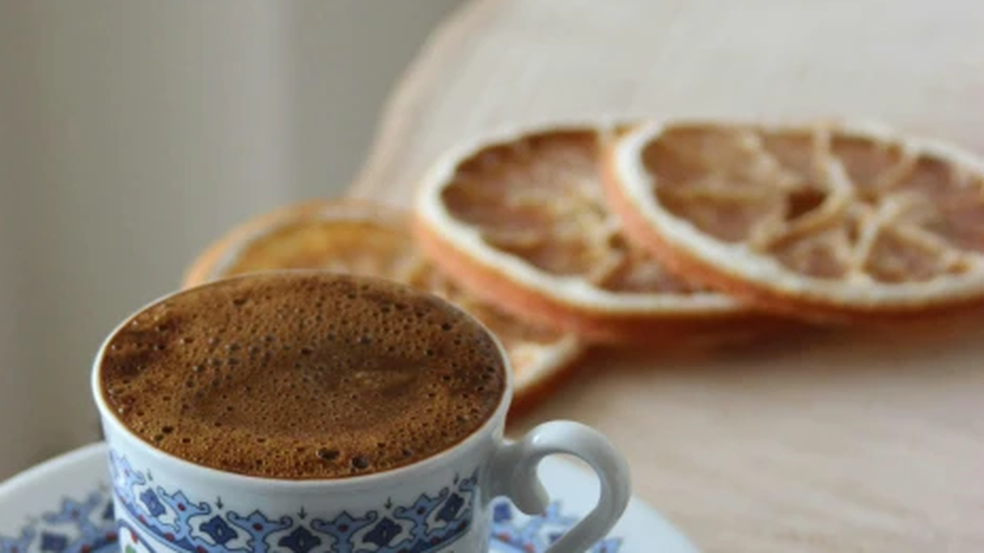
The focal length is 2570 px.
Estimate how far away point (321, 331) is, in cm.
37.3
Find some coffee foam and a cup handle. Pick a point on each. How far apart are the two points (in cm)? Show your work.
Coffee foam: pixel (304, 373), depth ≈ 36.5 cm
Cup handle: pixel (537, 498), depth ≈ 37.6 cm
Difference in the image plane ≈ 3.8 cm
Depth difference = 37.6 − 36.5 = 1.1 cm
Total distance = √(difference in the image plane² + depth difference²) = √(3.8² + 1.1²) = 4.0 cm
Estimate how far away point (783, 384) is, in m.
0.475
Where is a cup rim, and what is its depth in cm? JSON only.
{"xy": [300, 482], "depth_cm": 34.4}
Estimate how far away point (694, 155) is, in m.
0.520
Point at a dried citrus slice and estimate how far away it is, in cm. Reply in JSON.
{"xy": [378, 257], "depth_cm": 51.2}
